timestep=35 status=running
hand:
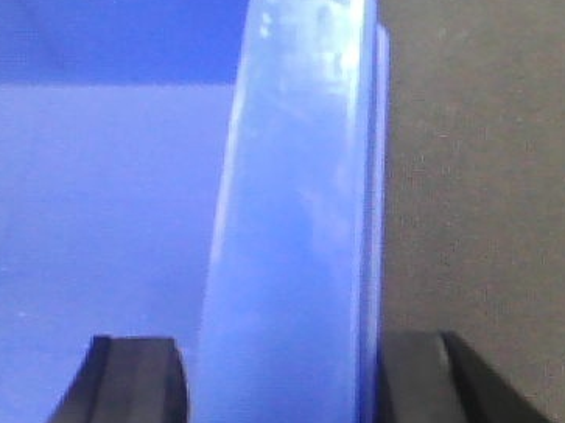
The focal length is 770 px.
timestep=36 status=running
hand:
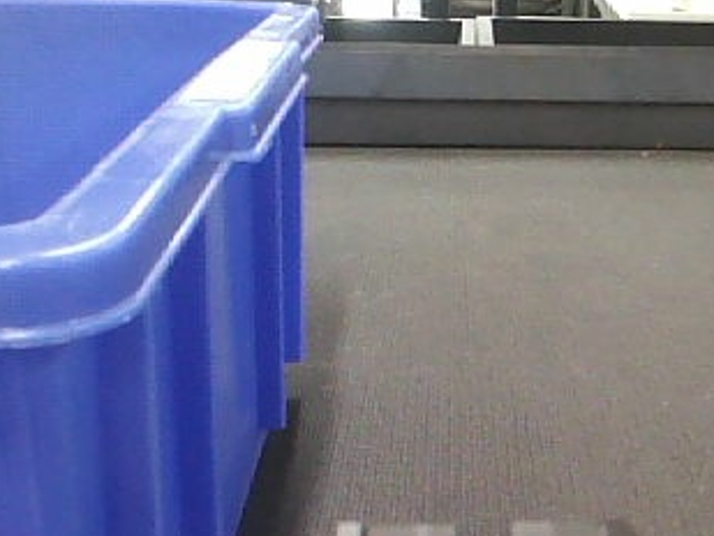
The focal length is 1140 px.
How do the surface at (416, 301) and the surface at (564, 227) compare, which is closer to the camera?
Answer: surface at (416, 301)
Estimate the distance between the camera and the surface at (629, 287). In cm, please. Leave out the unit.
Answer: 64.3
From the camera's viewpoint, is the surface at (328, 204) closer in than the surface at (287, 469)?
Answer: nope
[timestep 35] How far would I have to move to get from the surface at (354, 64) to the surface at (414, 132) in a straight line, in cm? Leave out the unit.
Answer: 42.4
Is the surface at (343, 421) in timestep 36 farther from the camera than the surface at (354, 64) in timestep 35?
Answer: yep
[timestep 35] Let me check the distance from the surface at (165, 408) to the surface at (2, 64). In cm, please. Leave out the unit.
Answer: 26.9
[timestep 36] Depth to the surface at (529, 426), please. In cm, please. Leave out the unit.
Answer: 48.4
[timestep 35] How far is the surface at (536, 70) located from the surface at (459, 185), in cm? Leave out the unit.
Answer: 11.4
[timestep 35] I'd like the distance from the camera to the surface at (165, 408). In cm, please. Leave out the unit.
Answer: 9.3
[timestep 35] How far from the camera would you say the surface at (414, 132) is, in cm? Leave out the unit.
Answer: 53.0
